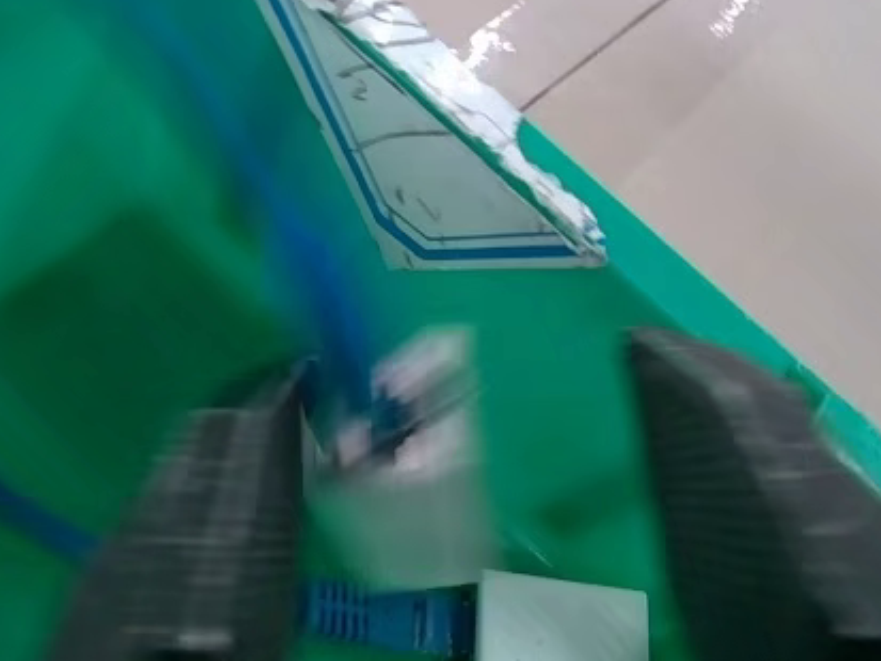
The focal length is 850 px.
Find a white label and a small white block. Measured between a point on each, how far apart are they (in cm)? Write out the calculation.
White label: at (414, 156), depth ≈ 14.2 cm
Small white block: at (557, 636), depth ≈ 15.8 cm
Offset across the image ≈ 9.1 cm
Depth offset = 15.8 − 14.2 = 1.6 cm
Total distance = √(offset across the image² + depth offset²) = √(9.1² + 1.6²) = 9.2 cm
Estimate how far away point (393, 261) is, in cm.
15.5
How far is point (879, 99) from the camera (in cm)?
30.5
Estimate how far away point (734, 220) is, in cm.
25.3
